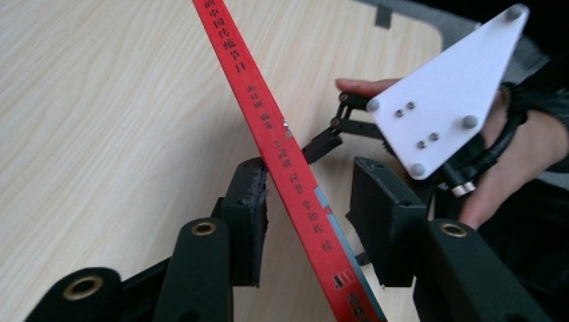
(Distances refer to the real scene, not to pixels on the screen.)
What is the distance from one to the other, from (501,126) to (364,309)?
0.586 feet

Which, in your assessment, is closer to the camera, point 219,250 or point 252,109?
point 219,250

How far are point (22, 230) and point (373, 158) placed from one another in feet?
0.990

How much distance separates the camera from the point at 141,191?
246mm

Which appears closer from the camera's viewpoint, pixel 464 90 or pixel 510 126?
pixel 464 90

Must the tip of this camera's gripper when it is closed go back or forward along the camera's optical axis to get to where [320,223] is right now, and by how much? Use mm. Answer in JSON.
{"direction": "back", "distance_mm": 33}

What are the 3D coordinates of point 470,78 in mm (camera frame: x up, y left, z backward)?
(42, -94, -146)

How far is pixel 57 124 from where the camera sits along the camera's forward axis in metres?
0.264

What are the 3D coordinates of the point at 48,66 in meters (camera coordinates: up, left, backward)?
(0.096, 0.238, -0.292)

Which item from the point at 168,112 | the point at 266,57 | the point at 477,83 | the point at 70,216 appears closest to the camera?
the point at 477,83

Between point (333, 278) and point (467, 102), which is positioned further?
point (467, 102)

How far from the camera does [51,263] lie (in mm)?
213

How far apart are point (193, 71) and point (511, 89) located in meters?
0.281

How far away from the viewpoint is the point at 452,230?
68mm

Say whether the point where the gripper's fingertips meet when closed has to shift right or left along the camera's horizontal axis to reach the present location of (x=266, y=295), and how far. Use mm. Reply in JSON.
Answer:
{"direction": "left", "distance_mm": 23}

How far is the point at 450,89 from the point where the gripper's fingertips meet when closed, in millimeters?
95

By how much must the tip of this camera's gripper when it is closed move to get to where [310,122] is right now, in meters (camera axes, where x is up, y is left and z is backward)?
(0.047, -0.017, -0.186)

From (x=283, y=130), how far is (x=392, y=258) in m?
0.047

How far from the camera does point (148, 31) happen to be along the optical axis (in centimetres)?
32.9

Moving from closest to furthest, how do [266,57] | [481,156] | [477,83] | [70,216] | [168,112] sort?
[477,83]
[481,156]
[70,216]
[168,112]
[266,57]

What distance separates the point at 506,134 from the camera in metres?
0.183

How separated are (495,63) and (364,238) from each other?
0.117 meters

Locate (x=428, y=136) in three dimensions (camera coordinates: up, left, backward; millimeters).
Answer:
(13, -77, -156)

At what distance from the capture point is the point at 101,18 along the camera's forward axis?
0.330 metres

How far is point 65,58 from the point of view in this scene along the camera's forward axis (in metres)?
0.299

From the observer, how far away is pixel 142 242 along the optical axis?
0.228 metres

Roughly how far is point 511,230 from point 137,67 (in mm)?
452
